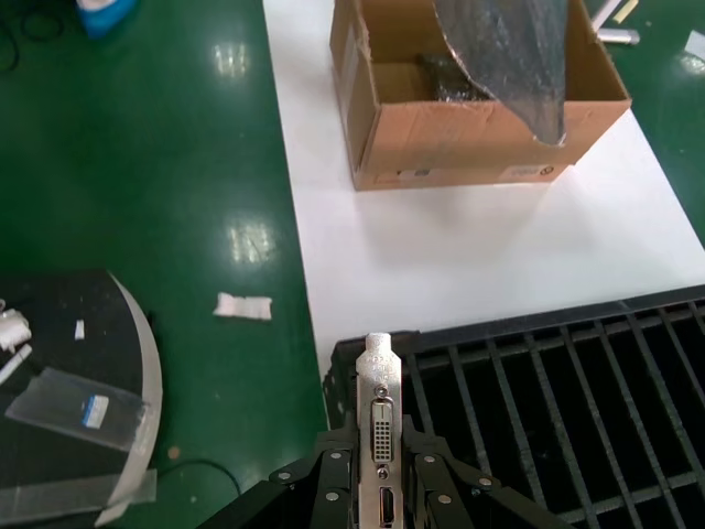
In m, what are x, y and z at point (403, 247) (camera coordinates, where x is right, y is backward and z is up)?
(0.063, -0.562, 0.026)

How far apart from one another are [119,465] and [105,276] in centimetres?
36.2

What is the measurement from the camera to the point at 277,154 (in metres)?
1.291

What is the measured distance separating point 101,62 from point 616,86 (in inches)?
56.28

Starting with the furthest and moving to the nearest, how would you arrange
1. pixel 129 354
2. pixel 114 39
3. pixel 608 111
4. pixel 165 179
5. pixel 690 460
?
pixel 114 39 → pixel 165 179 → pixel 129 354 → pixel 608 111 → pixel 690 460

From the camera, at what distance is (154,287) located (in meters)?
1.084

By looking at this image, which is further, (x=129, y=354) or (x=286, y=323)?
(x=286, y=323)

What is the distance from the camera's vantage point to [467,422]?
36.3 centimetres

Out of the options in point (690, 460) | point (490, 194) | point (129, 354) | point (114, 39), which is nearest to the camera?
point (690, 460)

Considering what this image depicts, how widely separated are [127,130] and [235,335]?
2.279ft

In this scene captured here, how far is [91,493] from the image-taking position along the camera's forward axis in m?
0.715

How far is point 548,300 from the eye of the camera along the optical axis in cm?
55.9

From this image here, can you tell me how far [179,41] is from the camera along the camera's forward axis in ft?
4.675

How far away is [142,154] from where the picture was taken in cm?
122.2

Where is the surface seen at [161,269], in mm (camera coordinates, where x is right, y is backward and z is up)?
(-496, -1104, -6)

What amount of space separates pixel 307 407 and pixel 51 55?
1301mm

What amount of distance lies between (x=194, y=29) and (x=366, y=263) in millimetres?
1340

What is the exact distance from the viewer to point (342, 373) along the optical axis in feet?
1.106

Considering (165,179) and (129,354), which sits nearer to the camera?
(129,354)

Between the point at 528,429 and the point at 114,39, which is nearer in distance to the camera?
the point at 528,429

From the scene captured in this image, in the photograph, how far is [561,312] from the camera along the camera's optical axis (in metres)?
0.377

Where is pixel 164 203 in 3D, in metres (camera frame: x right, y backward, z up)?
(-0.520, -1.176, 0.175)

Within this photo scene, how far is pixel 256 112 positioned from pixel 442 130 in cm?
100.3
